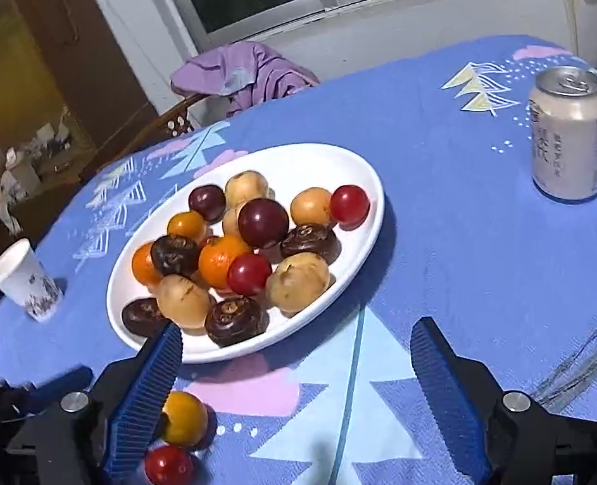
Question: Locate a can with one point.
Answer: (568, 133)

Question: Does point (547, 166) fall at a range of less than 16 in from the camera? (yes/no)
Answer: Yes.

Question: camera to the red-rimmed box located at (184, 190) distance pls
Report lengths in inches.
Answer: Red-rimmed box not visible.

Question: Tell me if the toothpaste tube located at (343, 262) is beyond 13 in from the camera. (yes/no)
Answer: Not in view.

